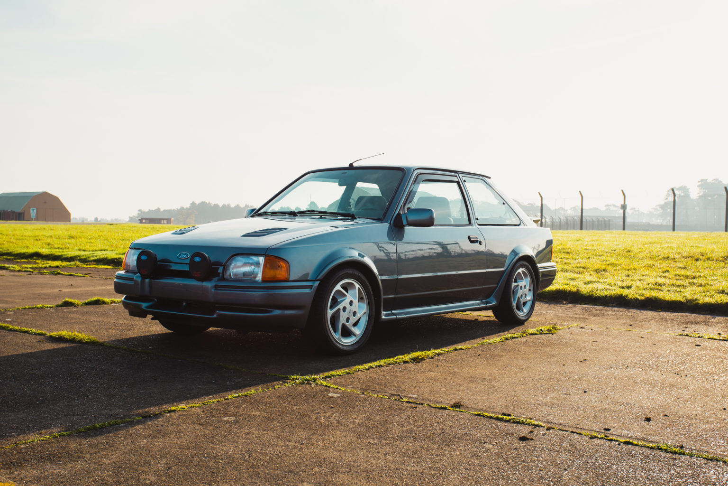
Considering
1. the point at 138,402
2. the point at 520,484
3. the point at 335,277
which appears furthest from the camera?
the point at 335,277

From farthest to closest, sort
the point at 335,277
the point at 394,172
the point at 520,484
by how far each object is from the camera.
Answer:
the point at 394,172 → the point at 335,277 → the point at 520,484

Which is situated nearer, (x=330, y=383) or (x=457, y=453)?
(x=457, y=453)

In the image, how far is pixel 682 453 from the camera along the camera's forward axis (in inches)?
118

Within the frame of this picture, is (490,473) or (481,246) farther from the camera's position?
(481,246)

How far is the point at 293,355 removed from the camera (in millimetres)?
5109

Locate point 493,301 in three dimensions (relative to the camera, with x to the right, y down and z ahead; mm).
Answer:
(1362, 617, 6711)

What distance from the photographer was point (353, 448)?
3.00 metres

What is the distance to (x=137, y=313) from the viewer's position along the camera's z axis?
17.1 ft

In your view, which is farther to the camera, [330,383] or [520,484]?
[330,383]

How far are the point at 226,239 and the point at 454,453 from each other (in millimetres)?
2677

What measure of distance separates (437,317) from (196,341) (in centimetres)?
304

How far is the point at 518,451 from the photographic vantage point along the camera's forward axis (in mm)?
2988

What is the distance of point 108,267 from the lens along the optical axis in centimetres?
1340

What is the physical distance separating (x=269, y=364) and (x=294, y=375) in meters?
0.41

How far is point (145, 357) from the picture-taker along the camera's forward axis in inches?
192

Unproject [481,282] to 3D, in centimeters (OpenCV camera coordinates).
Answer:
(121, 41, 654)

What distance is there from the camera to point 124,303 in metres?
5.29

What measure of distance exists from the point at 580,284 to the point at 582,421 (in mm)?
7103

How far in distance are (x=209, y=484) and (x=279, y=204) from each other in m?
4.15

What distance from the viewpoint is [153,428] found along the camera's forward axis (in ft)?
10.6

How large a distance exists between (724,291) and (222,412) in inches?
323

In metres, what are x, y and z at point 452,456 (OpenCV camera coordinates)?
(0.41, 0.98, 2.92)
